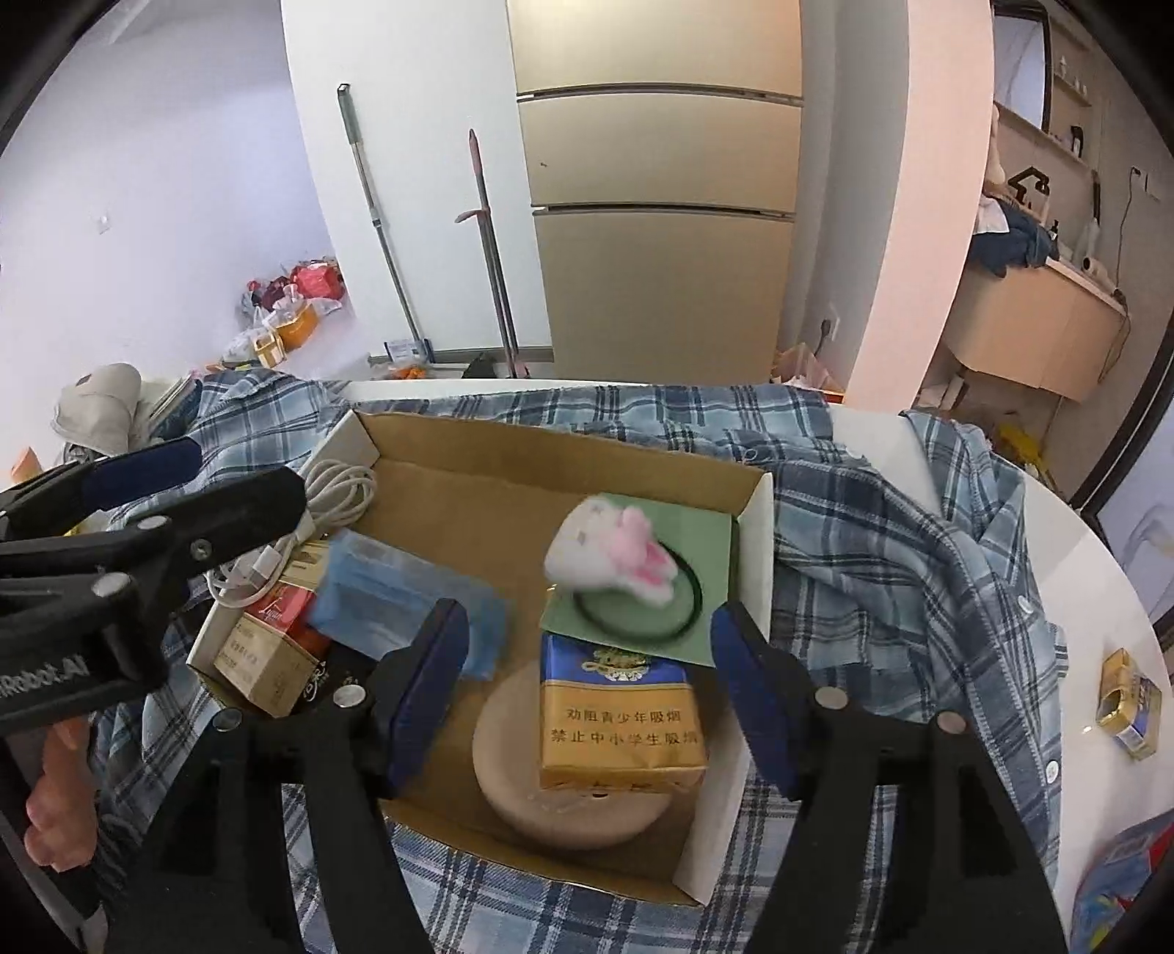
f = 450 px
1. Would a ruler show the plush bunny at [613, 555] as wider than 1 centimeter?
Yes
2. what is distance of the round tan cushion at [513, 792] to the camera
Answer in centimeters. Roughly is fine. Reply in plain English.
From where the picture was taken, the round tan cushion at [513, 792] is about 14 centimeters away.
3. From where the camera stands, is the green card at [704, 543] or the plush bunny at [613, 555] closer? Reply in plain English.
When the green card at [704, 543] and the plush bunny at [613, 555] are compared by distance to the camera, the closer is the plush bunny.
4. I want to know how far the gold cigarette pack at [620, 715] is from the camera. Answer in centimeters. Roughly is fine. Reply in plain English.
The estimated depth of the gold cigarette pack at [620, 715] from the camera is 13 centimeters.
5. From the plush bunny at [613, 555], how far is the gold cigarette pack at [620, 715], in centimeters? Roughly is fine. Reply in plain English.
From the plush bunny at [613, 555] to the gold cigarette pack at [620, 715] it is 6 centimeters.
